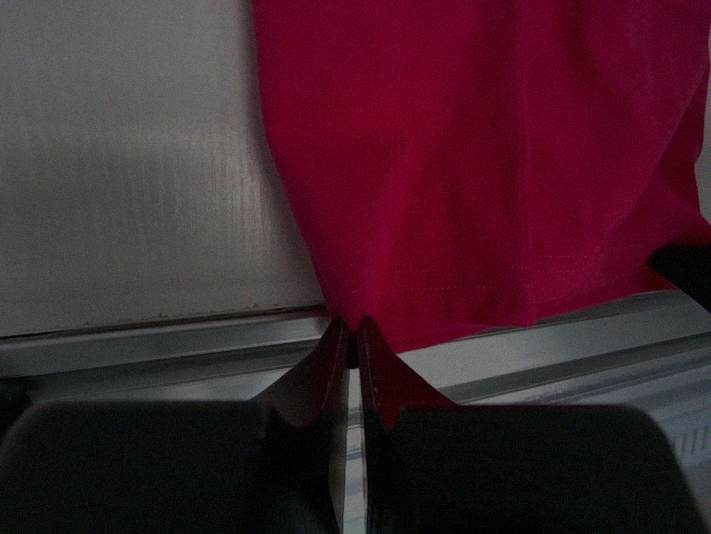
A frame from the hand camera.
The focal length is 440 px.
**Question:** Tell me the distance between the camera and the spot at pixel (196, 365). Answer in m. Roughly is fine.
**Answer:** 0.15 m

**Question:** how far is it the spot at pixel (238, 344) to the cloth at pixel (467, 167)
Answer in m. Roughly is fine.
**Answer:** 0.11 m

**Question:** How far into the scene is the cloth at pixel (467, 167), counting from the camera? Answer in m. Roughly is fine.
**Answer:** 0.17 m

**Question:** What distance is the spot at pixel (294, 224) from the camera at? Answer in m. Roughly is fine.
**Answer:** 0.16 m

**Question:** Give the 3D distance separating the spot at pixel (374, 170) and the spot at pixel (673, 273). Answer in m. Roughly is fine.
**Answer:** 0.16 m

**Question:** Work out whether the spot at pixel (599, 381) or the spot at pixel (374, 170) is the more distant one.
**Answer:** The spot at pixel (599, 381)

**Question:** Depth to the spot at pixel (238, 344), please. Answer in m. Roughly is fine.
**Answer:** 0.15 m

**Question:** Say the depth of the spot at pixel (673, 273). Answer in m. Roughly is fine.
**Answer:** 0.21 m

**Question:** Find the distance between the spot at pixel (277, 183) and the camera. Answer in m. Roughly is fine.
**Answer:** 0.15 m

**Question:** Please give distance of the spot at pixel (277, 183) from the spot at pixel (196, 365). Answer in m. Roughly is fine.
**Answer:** 0.07 m

